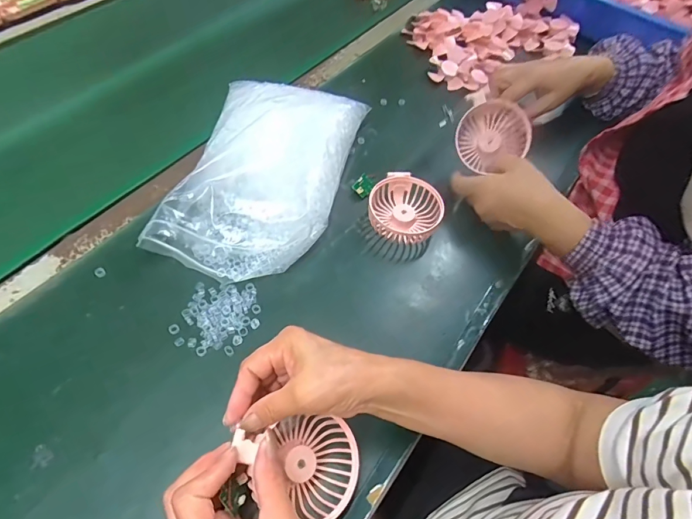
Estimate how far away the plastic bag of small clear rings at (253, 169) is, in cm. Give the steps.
Edges: (294, 86), (214, 279)
Actual span ≈ 25.2 cm
Span in the image = √((294 - 214)² + (279 - 86)²) = 209 px
Focal length ≈ 400 px
Distance from the camera = focal length · actual span / span in the image = 400 · 25.2 / 209 = 48.2 cm
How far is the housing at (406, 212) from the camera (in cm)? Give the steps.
Edges: (367, 208), (444, 208)
Actual span ≈ 9.5 cm
Span in the image = 444 - 367 = 77 px
Distance from the camera = focal length · actual span / span in the image = 400 · 9.5 / 77 = 49.4 cm
